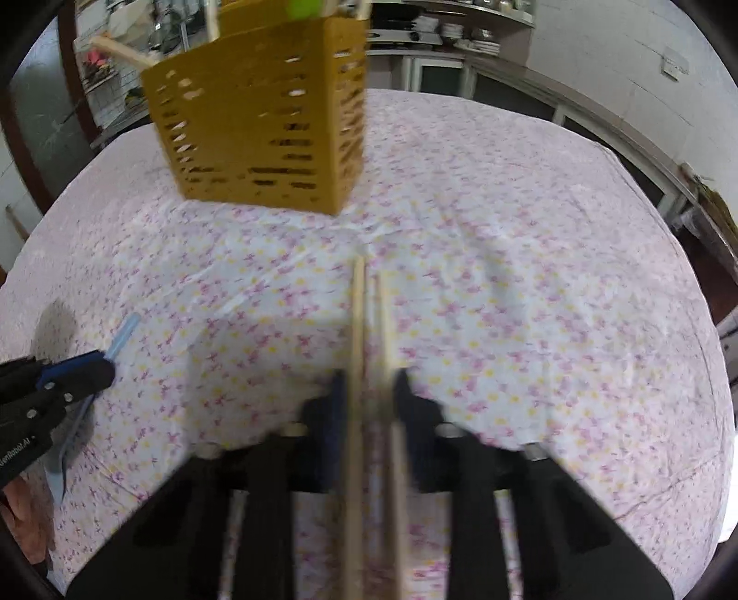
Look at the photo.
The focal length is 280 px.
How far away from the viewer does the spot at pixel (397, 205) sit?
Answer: 189 mm
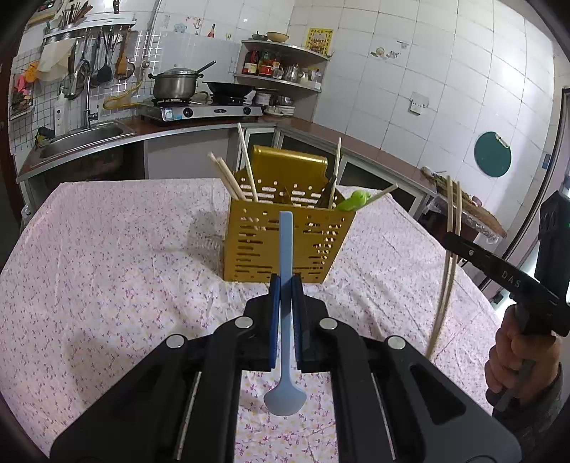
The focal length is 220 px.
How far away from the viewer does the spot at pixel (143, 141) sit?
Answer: 747 mm
